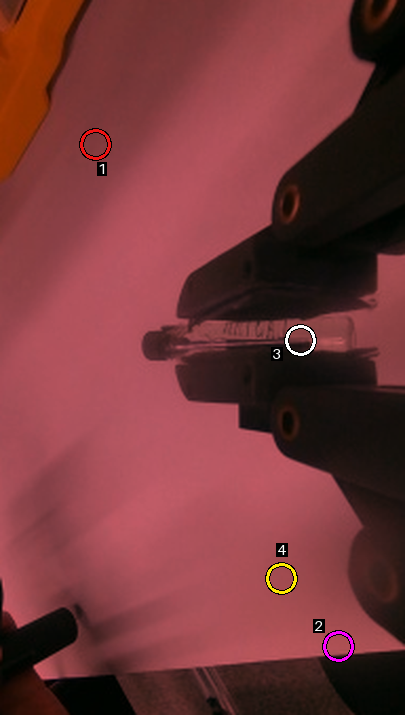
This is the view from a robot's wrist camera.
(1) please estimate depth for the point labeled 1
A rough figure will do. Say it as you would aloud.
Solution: twenty-two centimetres
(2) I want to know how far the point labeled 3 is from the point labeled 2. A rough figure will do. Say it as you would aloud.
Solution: eighteen centimetres
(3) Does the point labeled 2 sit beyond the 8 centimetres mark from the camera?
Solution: yes
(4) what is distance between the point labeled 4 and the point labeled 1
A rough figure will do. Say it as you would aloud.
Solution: twenty-two centimetres
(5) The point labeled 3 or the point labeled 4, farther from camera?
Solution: the point labeled 4
